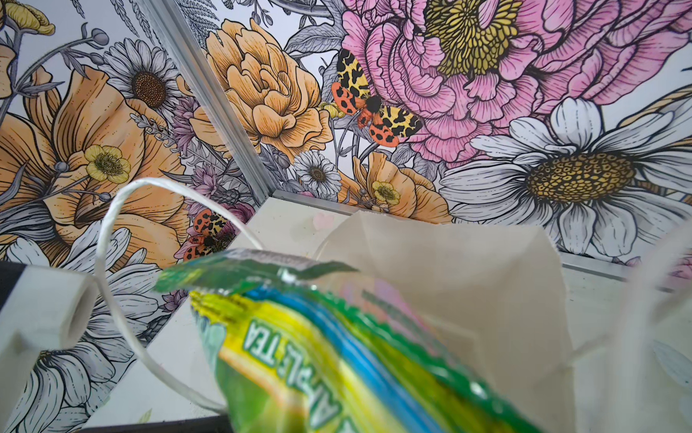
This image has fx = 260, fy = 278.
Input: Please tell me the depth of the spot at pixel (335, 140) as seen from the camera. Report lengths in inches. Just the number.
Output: 19.7
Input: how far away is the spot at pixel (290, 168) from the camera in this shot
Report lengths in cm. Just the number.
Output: 63.7
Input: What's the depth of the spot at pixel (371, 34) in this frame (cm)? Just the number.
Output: 34.4
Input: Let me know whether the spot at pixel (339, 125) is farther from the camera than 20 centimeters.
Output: Yep
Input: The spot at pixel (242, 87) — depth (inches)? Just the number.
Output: 20.5
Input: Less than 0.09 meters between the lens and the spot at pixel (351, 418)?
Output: Yep
